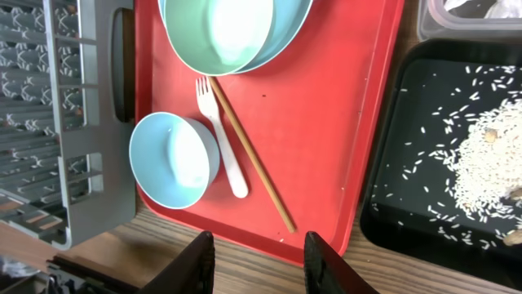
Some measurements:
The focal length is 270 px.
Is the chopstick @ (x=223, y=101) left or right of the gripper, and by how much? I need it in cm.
Around 4.3 centimetres to the left.

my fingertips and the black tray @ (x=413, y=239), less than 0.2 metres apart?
no

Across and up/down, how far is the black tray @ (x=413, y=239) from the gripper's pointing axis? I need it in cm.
Go 15.6 centimetres to the right and 12.5 centimetres down.

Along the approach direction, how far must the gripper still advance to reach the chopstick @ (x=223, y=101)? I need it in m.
The chopstick @ (x=223, y=101): 0.237 metres.

